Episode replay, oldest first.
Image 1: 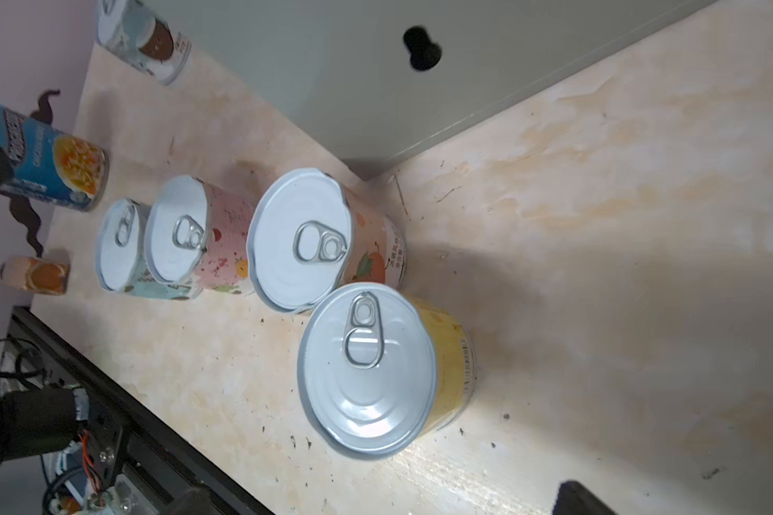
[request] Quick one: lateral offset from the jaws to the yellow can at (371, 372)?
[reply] I'd say 0.3 centimetres to the left.
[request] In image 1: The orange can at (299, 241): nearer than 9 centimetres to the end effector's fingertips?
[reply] No
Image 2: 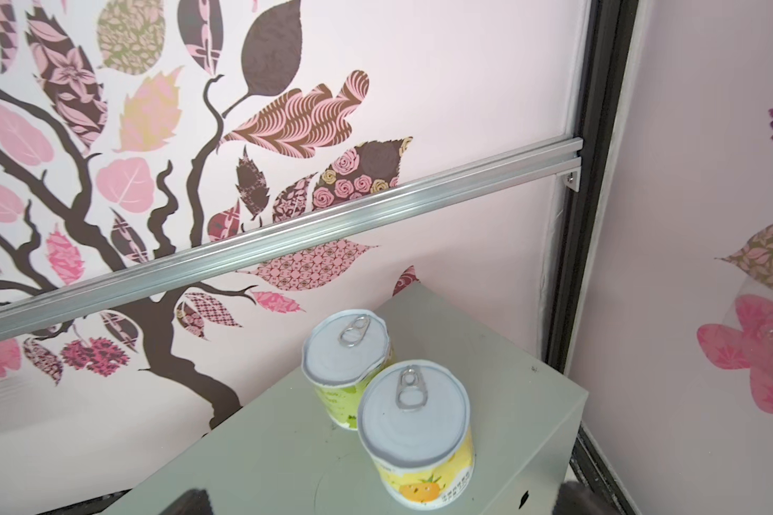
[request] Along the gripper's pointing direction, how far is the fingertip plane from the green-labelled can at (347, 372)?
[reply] Approx. 15.5 centimetres.
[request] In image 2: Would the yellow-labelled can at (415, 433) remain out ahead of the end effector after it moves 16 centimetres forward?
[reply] No
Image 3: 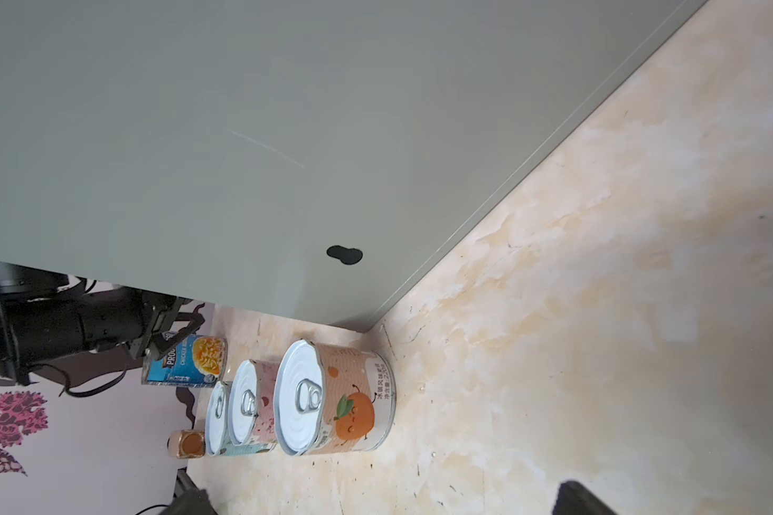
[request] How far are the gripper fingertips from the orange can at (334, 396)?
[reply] The gap is 13.8 centimetres.
